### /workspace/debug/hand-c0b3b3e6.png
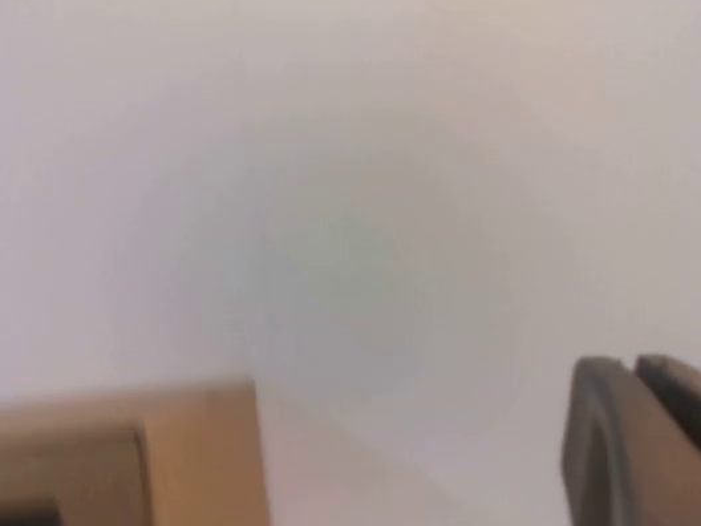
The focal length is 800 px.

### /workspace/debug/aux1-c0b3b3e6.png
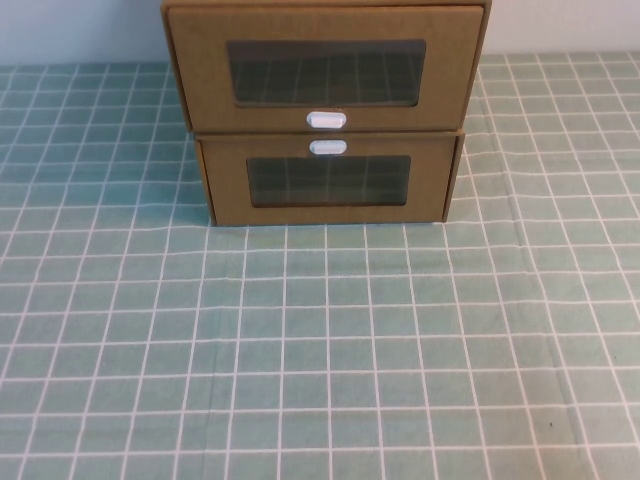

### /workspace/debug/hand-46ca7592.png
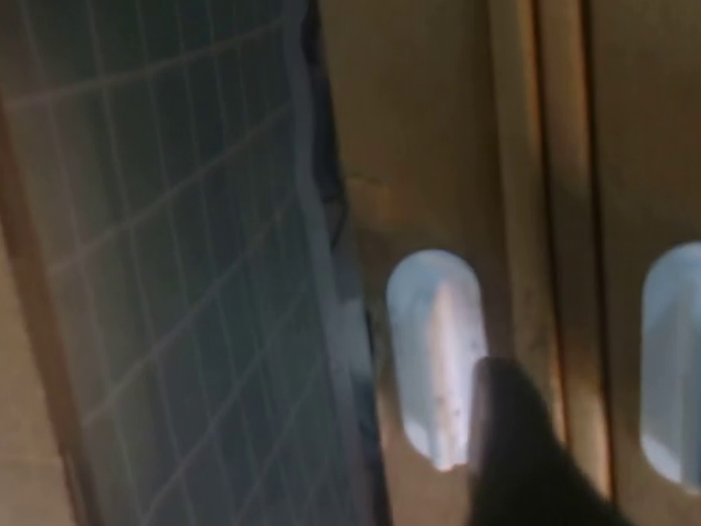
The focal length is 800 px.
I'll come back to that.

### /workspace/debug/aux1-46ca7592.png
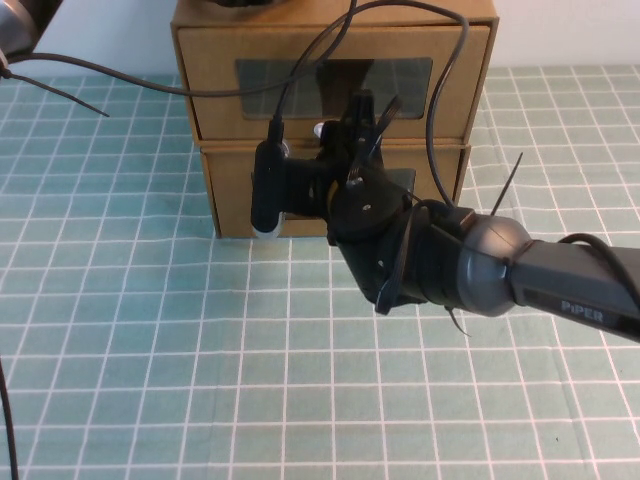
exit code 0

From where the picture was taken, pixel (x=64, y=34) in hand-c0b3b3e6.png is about 0.751 m away.
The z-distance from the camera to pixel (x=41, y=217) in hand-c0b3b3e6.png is 0.758 m.
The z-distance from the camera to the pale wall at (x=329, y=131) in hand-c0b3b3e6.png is 0.755 m.
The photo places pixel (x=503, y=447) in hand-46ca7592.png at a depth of 0.088 m.
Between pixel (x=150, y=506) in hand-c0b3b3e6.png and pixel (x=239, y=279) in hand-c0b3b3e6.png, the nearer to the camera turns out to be pixel (x=150, y=506) in hand-c0b3b3e6.png.
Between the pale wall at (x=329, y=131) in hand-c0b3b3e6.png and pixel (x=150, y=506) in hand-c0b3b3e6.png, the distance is 0.415 m.
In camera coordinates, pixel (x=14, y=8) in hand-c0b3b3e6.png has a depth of 0.753 m.
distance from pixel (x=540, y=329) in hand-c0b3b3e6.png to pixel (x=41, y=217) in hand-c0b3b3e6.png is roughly 0.482 m
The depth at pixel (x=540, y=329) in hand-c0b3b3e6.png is 0.753 m.
